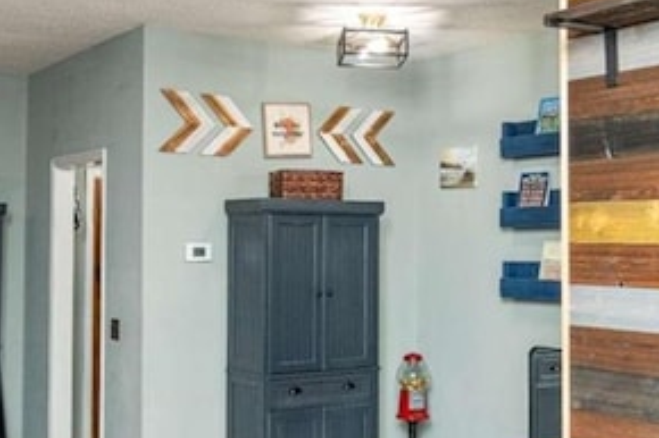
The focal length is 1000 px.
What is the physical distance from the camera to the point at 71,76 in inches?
236

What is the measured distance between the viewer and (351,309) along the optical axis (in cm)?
522

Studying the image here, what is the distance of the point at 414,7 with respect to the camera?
4.66 m

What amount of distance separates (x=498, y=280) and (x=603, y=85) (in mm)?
2212

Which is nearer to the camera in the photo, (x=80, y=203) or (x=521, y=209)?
(x=521, y=209)

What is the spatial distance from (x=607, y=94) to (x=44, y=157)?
4.15 meters

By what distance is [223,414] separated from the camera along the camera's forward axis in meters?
5.24

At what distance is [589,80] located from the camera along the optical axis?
3339 millimetres

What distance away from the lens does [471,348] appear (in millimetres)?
5541

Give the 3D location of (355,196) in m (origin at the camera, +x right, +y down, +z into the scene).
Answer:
(0.15, -0.13, 5.72)

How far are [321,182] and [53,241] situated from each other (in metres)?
2.02

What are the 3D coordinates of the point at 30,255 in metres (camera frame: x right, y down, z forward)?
(-1.96, 0.24, 6.62)

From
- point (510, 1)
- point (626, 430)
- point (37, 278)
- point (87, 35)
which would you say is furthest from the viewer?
point (37, 278)

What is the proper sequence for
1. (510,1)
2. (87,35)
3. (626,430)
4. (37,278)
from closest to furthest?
(626,430) < (510,1) < (87,35) < (37,278)

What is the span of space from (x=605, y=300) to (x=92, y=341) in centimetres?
419

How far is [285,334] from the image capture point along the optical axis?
4987 mm

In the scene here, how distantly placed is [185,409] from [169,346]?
345 mm

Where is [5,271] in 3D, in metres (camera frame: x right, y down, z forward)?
(-2.14, 0.35, 6.67)

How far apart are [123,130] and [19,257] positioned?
1895 millimetres

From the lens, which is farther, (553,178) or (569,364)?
(553,178)

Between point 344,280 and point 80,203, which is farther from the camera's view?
point 80,203

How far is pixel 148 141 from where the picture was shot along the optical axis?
16.5 ft

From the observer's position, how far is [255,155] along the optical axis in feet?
17.7
